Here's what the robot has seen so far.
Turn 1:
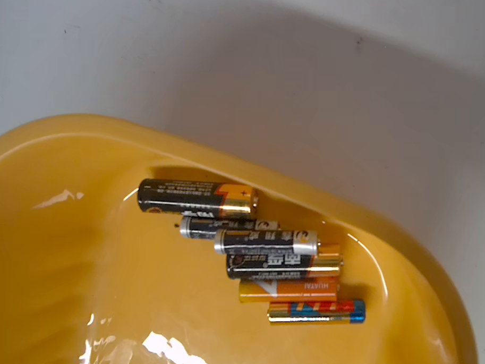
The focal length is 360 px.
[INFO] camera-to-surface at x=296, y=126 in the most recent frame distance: 16 centimetres
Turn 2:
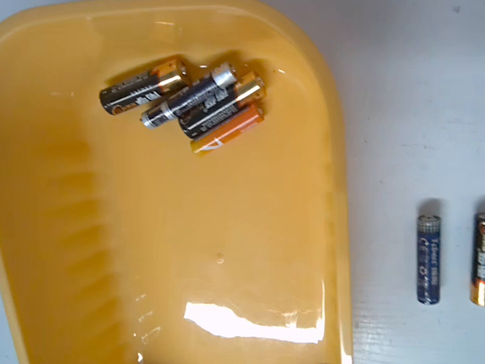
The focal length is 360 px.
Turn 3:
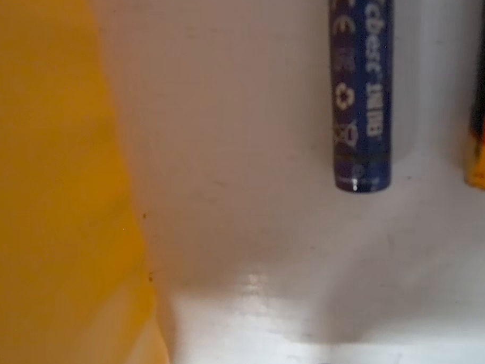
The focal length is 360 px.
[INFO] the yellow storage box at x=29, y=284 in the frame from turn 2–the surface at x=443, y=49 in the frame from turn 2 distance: 24 centimetres
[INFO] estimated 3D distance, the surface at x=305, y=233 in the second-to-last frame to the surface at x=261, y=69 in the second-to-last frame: 9 centimetres
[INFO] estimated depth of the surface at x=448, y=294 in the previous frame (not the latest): 19 centimetres
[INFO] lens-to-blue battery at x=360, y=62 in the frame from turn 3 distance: 7 centimetres
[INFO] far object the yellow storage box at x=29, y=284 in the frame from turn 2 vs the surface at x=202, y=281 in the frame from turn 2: the surface at x=202, y=281 in the frame from turn 2
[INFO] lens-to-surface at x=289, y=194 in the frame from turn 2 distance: 21 centimetres
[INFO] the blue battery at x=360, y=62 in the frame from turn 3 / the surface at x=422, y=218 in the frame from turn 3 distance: 4 centimetres
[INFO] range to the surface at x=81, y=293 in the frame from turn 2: 23 centimetres
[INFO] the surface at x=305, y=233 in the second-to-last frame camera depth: 21 centimetres
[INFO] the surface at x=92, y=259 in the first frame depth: 18 centimetres
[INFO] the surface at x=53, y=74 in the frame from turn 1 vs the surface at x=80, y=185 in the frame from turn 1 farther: the surface at x=53, y=74 in the frame from turn 1
